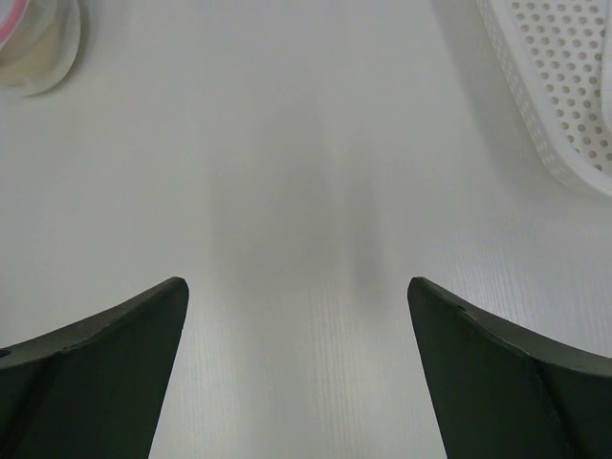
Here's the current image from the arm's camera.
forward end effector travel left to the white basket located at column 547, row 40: 0.253 meters
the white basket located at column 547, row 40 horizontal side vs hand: right
